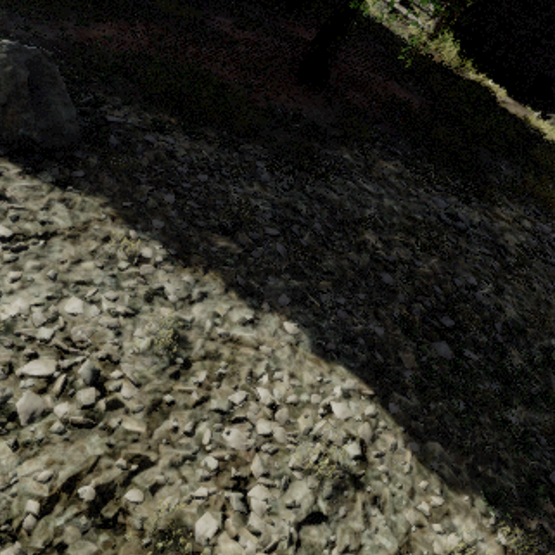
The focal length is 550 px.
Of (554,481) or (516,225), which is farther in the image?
(516,225)

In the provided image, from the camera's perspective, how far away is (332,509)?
420 centimetres

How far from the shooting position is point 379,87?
11.2 metres

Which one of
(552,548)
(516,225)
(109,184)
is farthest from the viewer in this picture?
(516,225)

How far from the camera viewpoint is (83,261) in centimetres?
499

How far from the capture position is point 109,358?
4.36 metres

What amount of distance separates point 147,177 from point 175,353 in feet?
7.94

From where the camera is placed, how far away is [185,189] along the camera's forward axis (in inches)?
248

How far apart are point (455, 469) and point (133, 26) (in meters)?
8.08

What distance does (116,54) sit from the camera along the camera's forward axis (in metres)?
7.91

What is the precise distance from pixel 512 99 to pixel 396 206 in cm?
849

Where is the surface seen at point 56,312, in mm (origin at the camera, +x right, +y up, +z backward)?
(-1746, -259, -4495)

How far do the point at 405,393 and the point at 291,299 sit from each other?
144cm

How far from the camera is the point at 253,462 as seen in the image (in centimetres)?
422

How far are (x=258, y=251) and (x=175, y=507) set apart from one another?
9.59ft

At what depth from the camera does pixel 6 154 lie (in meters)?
5.62

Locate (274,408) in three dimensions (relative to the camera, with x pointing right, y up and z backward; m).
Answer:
(-0.02, -1.07, -4.63)

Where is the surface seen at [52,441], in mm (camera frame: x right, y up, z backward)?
(-1474, -1071, -3782)

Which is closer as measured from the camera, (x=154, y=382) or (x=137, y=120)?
(x=154, y=382)

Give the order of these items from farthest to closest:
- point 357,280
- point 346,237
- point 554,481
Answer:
1. point 346,237
2. point 357,280
3. point 554,481

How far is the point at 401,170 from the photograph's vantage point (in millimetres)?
8801

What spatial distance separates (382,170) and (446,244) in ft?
5.49

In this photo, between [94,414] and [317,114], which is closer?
[94,414]
